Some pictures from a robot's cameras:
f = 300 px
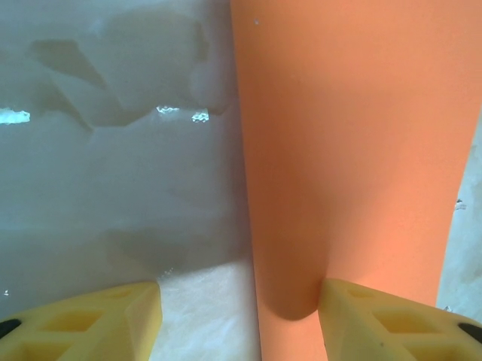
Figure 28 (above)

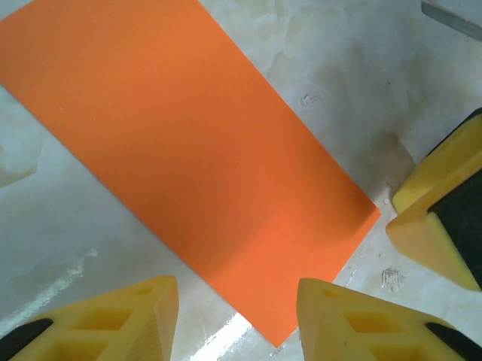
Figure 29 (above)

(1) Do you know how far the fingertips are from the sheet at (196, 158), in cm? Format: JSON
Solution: {"result_cm": 7.1}
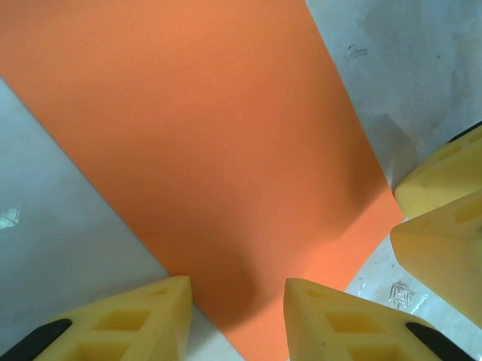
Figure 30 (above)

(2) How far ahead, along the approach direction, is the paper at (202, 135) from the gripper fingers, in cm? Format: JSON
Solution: {"result_cm": 2.1}
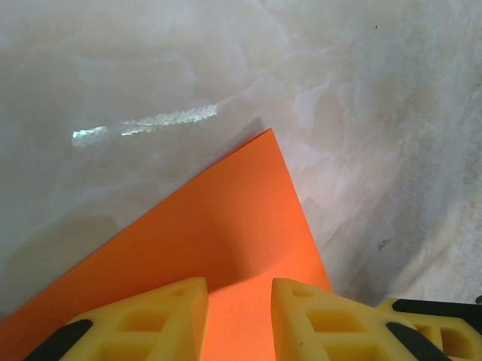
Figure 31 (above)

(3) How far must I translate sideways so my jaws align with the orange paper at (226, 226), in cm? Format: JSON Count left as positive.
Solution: {"left_cm": 0.4}
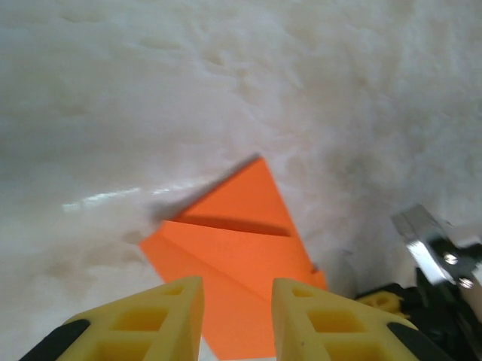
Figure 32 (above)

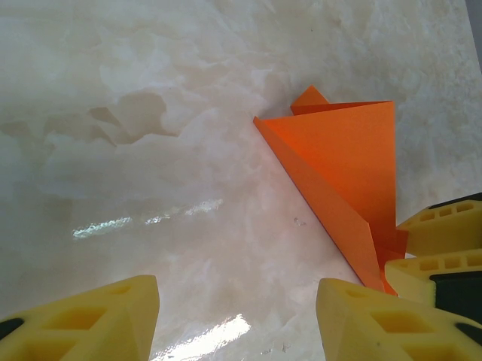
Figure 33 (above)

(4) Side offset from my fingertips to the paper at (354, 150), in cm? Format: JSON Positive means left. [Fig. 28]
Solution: {"left_cm": -3.2}
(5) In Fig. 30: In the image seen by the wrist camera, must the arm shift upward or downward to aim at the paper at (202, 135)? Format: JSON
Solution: {"result": "up"}
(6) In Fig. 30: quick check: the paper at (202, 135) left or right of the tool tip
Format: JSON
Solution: {"result": "left"}
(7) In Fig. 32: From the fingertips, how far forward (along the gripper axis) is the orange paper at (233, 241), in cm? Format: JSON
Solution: {"result_cm": 8.4}
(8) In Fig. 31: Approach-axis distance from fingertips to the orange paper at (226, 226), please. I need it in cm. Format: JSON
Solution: {"result_cm": 0.9}
